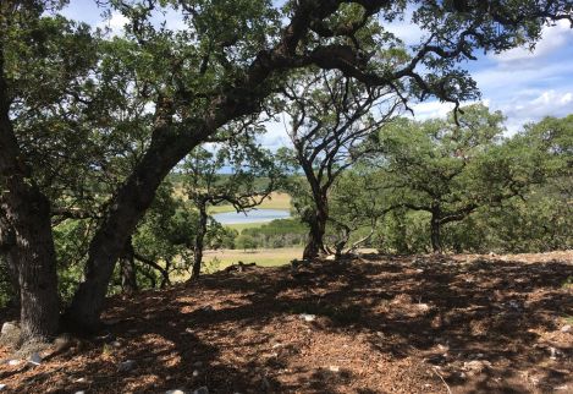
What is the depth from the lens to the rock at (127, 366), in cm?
590.2
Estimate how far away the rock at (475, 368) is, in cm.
547.3
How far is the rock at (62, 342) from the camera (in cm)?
665.2
